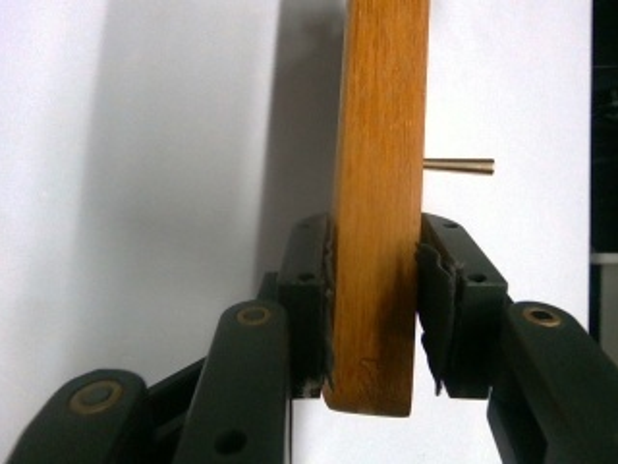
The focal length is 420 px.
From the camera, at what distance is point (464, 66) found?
10.87 inches

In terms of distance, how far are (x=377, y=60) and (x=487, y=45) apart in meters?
0.258

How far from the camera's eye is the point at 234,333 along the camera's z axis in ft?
0.211

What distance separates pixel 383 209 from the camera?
0.084m

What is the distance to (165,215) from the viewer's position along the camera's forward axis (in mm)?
156

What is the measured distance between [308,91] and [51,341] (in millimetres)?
142

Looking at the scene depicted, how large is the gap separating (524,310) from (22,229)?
0.451 ft

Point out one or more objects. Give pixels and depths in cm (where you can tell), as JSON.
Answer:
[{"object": "block", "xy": [381, 203], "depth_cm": 8.4}, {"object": "peg", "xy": [458, 169]}]

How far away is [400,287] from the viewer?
0.279 feet

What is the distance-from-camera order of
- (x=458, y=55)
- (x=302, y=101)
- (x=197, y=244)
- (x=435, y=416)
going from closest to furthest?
(x=197, y=244), (x=302, y=101), (x=435, y=416), (x=458, y=55)

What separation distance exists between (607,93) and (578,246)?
1.572 metres

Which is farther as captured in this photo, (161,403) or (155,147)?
(155,147)

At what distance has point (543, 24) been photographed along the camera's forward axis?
355 mm

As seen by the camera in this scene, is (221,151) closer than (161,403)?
No

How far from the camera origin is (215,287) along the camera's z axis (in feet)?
0.547

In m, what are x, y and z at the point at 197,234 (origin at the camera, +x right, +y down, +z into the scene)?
(-0.042, 0.001, 0.163)

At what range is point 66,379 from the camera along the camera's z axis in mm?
136

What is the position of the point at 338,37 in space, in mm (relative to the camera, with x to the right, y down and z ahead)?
(15, -97, 209)
